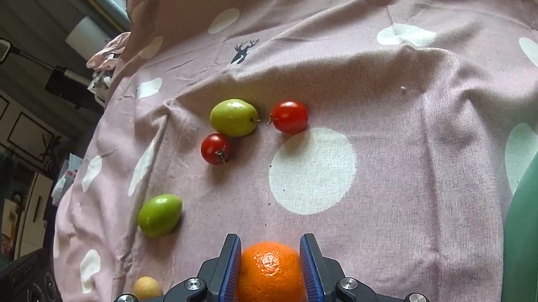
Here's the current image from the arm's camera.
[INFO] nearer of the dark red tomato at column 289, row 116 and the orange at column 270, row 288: The orange.
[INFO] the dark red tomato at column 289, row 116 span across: 3.0 cm.
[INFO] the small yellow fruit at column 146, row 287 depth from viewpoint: 16.3 cm.
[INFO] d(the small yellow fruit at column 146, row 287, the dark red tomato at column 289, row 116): 18.5 cm.
